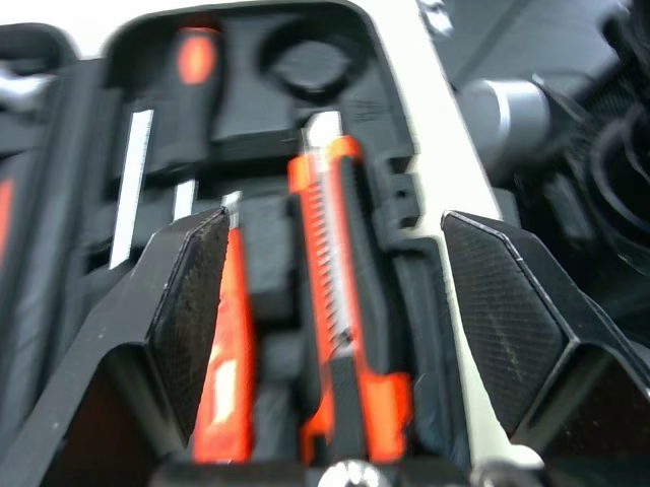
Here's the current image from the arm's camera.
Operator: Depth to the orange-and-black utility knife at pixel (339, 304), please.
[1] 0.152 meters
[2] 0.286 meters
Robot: 1
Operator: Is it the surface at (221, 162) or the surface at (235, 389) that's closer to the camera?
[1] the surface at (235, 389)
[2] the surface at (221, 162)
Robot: 1
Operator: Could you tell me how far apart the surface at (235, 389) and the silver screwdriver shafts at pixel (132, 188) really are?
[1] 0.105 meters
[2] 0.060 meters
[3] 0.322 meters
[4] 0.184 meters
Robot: 1
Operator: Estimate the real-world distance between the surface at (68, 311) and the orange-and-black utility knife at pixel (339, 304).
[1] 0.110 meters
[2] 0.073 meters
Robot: 1
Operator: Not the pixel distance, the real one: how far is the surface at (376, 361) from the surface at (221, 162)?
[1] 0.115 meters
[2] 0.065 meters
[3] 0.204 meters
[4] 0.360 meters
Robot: 1
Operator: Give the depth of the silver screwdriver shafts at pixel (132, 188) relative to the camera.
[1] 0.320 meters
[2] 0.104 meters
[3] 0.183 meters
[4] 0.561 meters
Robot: 3
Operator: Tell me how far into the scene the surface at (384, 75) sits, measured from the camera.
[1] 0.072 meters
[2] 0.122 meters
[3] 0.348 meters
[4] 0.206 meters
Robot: 4
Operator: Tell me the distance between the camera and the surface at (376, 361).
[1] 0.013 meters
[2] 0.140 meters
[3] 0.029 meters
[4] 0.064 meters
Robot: 2
